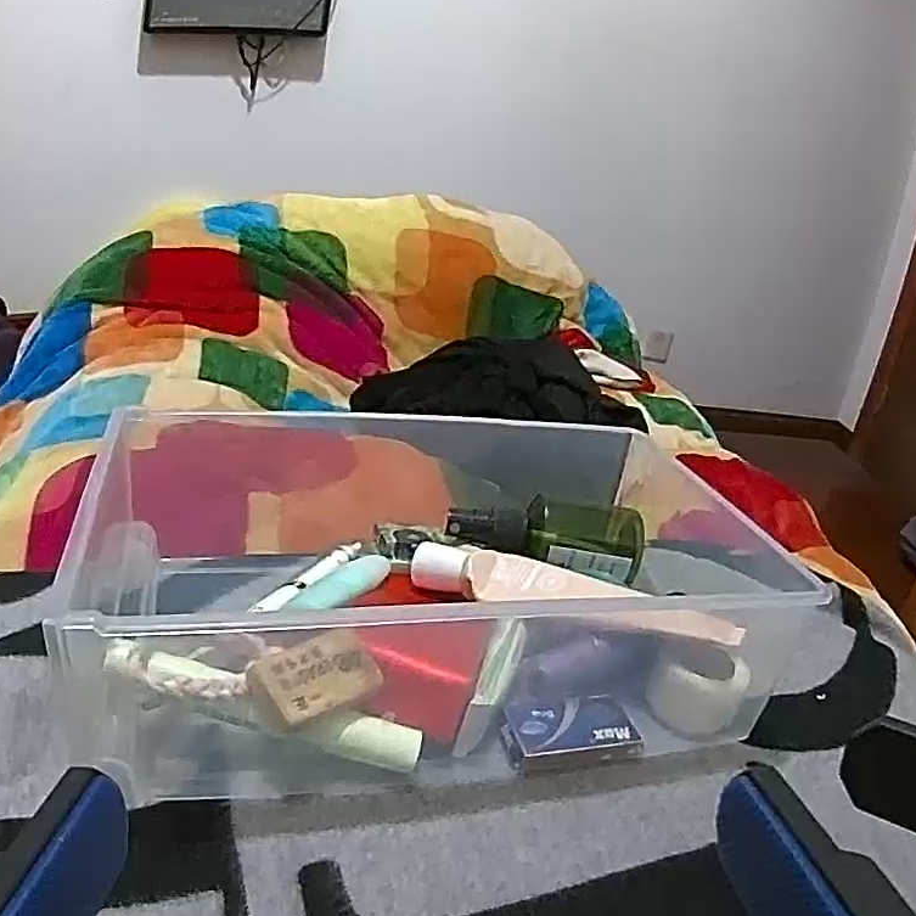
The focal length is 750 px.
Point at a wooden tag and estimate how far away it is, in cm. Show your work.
Position in the image: (312, 679)
Endpoints: (264, 699), (366, 654)
Apparent size = √((366 - 264)² + (699 - 654)²) = 111 px
Physical size ≈ 3.1 cm
Depth = focal length × physical size / apparent size = 750 × 3.1 / 111 = 20.9 cm
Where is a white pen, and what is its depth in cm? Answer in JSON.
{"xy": [338, 557], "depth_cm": 33.7}
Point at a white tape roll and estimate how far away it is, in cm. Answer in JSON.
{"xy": [697, 684], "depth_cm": 24.9}
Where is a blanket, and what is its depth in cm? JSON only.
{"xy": [271, 305], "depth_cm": 81.3}
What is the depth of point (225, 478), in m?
0.327
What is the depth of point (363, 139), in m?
1.525
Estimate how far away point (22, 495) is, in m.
0.478
